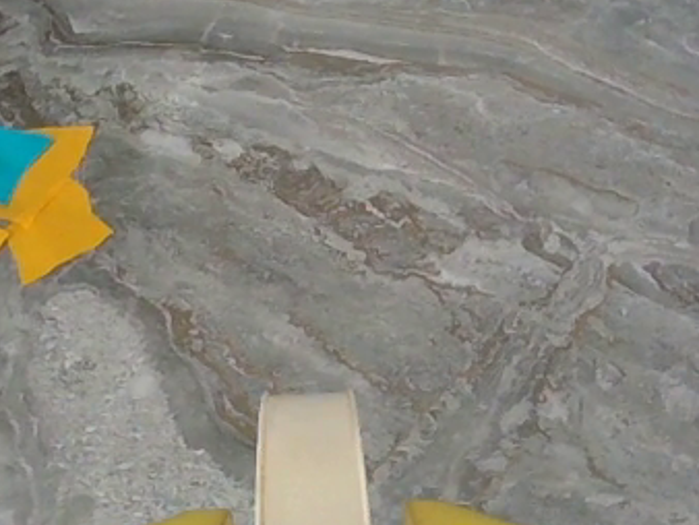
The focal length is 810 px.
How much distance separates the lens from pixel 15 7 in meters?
0.479

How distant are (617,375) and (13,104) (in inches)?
13.28

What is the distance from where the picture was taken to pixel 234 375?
13.48 inches

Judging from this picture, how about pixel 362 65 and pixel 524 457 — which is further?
pixel 362 65

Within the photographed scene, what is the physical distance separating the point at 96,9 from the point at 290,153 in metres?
0.171

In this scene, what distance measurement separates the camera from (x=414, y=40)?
0.459 meters

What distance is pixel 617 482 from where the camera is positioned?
0.317 metres

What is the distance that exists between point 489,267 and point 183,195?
0.152 m

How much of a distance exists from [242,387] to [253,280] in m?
0.054

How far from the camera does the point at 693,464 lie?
322 millimetres

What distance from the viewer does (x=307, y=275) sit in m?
0.370

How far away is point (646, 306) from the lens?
1.186 feet

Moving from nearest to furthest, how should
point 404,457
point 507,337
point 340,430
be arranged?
point 340,430 → point 404,457 → point 507,337

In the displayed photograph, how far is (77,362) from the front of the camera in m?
0.345

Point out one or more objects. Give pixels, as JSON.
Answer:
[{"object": "cream handle", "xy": [309, 486]}]

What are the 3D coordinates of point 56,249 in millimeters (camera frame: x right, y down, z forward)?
(-139, -6, 378)

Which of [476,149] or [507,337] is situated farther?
[476,149]

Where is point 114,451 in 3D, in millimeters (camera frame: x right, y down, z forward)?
(-95, 76, 323)
